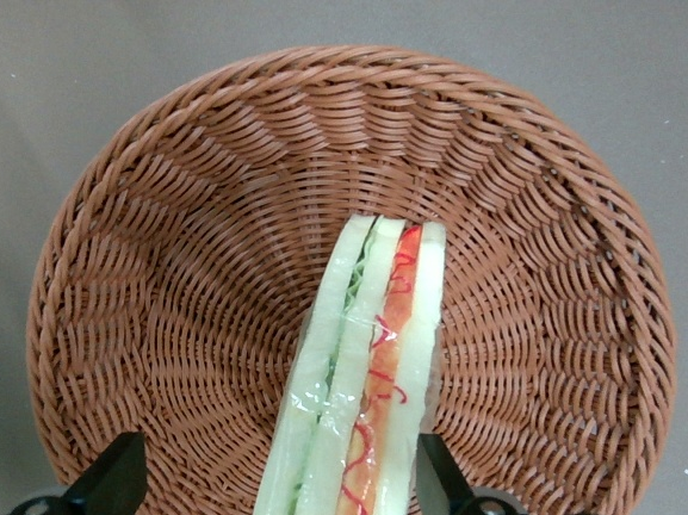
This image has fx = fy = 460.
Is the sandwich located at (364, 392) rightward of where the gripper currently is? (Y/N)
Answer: Y.
